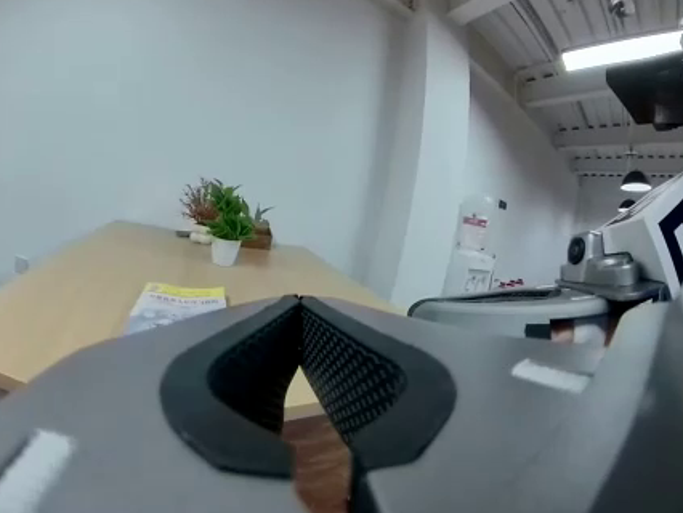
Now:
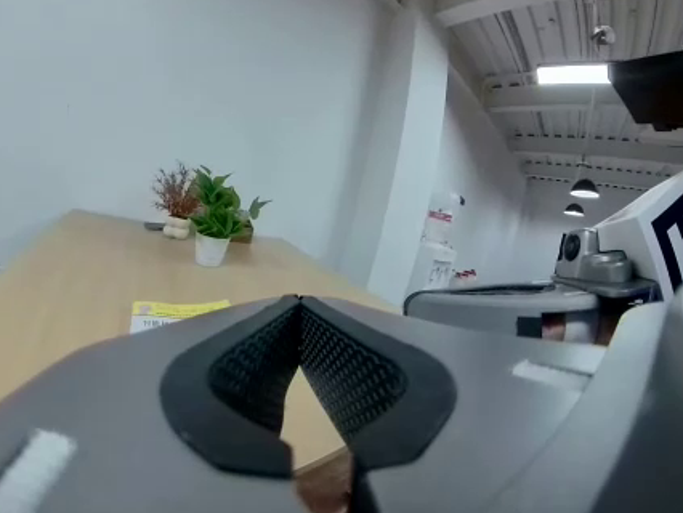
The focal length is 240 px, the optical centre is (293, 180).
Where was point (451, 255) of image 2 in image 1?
[488, 263]
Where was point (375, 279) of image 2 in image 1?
[400, 288]
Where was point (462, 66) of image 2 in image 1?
[489, 62]
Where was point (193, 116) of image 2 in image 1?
[215, 137]
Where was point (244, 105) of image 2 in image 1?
[261, 124]
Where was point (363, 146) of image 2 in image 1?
[384, 154]
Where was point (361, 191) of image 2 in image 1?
[385, 199]
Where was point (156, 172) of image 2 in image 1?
[184, 187]
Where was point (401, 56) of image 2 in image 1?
[416, 61]
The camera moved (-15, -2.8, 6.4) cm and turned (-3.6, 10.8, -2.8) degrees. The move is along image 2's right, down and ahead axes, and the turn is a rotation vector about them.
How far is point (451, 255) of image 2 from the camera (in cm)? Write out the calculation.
In image 1: (488, 263)
Lens distortion: too large to triangulate
Estimated depth ≈ 180.5 cm
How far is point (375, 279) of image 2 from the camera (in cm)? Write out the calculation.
In image 1: (400, 288)
Lens distortion: too large to triangulate
Estimated depth ≈ 142.8 cm
